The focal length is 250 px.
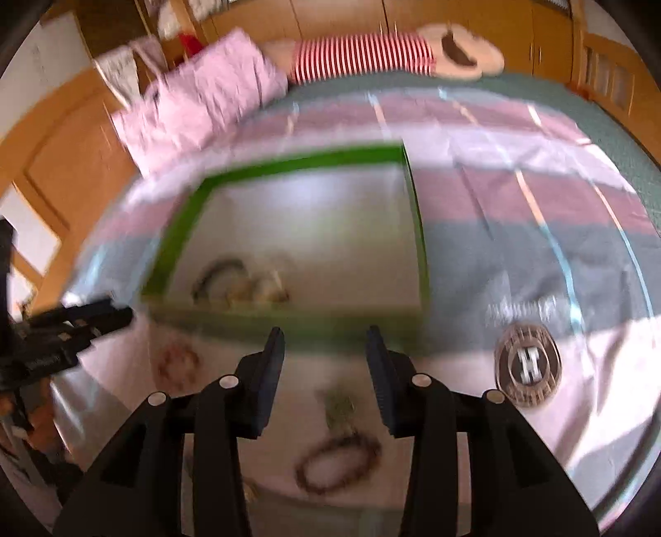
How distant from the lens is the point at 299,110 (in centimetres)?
57.1

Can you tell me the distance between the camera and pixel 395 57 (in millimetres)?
648

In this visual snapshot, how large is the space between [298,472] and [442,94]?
0.769 metres

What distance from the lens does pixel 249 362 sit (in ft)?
0.295

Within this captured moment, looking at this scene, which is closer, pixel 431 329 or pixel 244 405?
pixel 244 405

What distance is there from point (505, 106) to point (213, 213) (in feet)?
2.266

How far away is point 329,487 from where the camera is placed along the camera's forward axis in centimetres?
15.0

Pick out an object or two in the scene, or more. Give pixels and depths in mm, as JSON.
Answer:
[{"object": "tray", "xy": [288, 163], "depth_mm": 298}, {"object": "striped plush", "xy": [364, 57], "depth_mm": 671}]

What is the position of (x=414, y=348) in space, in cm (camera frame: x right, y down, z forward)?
(7.6, 6.8, 20.3)

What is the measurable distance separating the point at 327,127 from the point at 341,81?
0.397 metres

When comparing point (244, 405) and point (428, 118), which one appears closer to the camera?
point (244, 405)

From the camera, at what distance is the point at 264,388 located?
0.080 metres

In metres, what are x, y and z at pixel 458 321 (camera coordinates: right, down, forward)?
(0.119, 0.046, 0.204)

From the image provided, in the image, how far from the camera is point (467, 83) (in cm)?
55.2

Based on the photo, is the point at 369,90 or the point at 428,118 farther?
the point at 369,90

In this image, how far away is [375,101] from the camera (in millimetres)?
513

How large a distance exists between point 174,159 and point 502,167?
0.741 meters

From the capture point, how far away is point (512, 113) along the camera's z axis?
39.8cm
